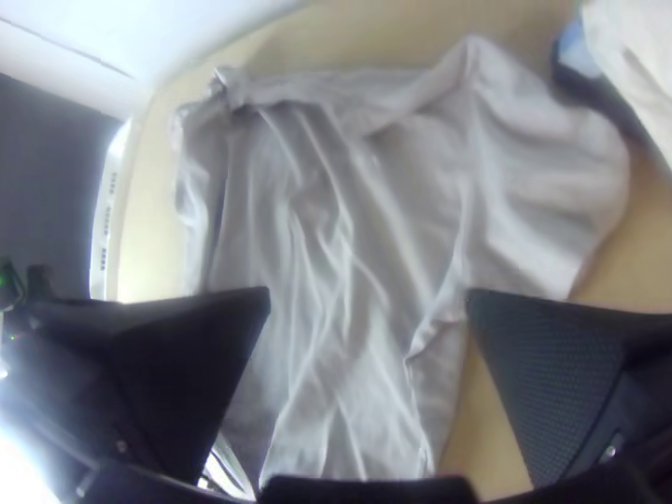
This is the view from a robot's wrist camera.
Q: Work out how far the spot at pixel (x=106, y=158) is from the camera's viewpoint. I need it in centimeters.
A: 90.6 cm.
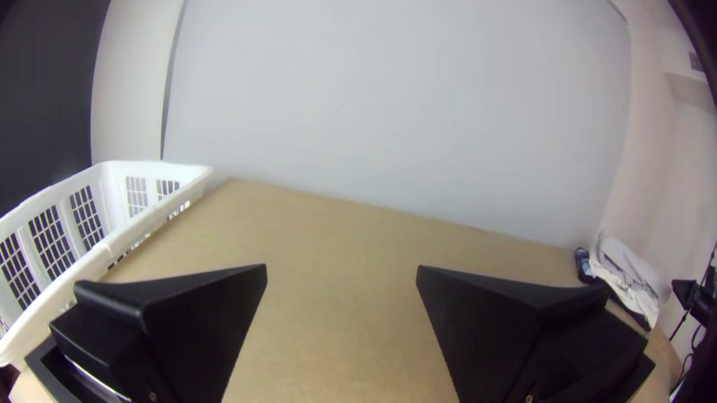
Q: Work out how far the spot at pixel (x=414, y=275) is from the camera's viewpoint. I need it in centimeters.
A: 34.6 cm.
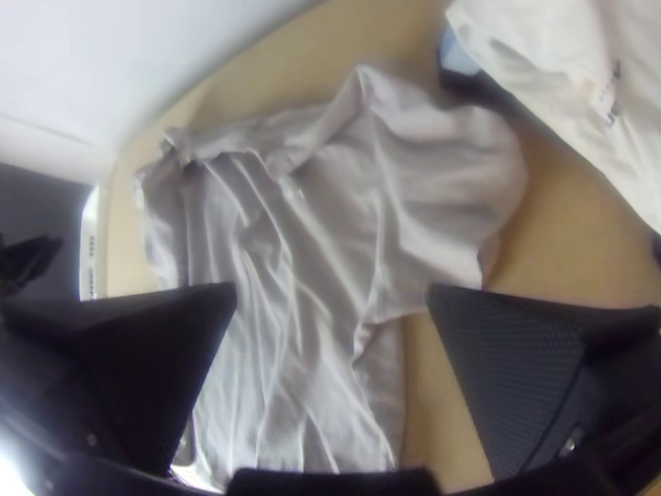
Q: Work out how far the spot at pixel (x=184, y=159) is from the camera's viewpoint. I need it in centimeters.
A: 41.2 cm.
